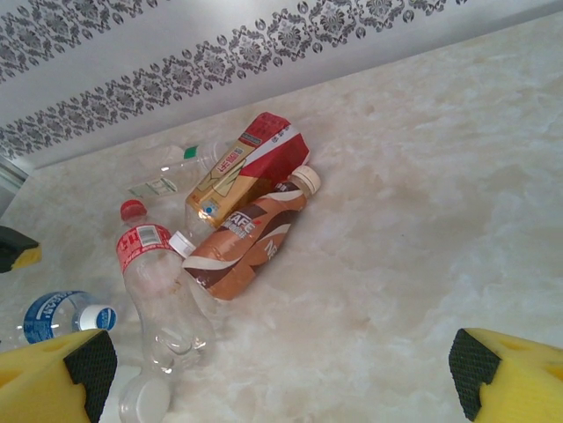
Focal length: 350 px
Which image half, right or left, should the arm drop a lid in so it is on the other side from the red label at <143, 238>?
(a) right
(b) left
=> (a) right
If the blue label at <38, 319> and the red label at <143, 238> swapped places, would the blue label at <38, 319> end up farther right in the picture?
(a) yes
(b) no
=> (a) yes
Would the blue label at <38, 319> survive a crop that discards the right half of the image?
(a) no
(b) yes
=> (b) yes
